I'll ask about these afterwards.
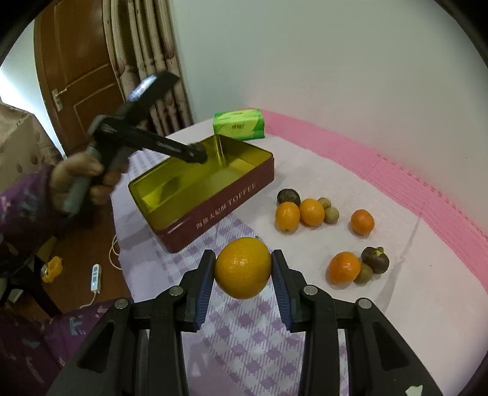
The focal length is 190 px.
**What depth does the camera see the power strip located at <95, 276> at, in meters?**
0.841

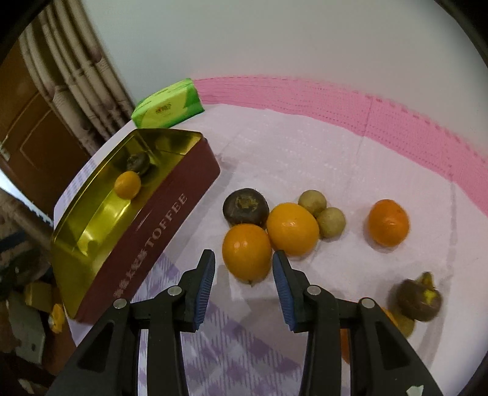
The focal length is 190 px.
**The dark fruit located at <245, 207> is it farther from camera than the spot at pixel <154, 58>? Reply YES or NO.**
NO.

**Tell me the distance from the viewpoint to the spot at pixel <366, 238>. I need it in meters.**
0.132

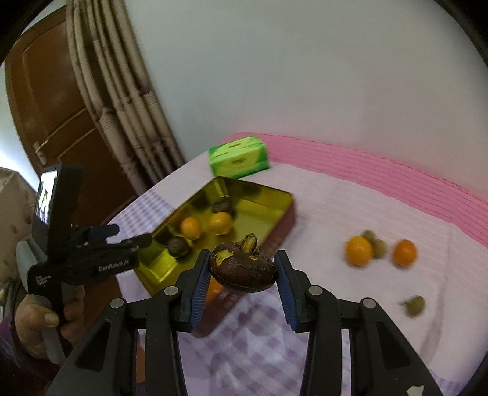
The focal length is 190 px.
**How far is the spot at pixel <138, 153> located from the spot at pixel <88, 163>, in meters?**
0.384

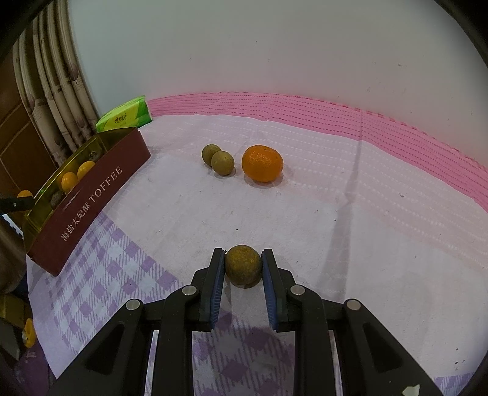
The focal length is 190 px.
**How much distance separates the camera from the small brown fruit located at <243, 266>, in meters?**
0.106

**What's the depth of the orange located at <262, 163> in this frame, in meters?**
0.164

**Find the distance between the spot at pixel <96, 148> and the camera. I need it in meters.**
0.292

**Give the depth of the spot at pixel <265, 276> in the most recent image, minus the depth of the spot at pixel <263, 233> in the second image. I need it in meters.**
-0.032

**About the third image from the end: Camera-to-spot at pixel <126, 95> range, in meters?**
0.866

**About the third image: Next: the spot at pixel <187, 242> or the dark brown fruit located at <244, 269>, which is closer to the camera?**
dark brown fruit located at <244, 269>

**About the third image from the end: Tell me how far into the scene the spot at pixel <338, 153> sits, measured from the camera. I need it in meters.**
0.188

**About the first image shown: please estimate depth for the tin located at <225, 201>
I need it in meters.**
0.284

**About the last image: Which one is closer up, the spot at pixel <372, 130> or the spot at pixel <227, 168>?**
spot at pixel <227, 168>

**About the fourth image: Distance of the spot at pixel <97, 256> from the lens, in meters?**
0.147

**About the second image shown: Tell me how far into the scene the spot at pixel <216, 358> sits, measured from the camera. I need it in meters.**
0.107

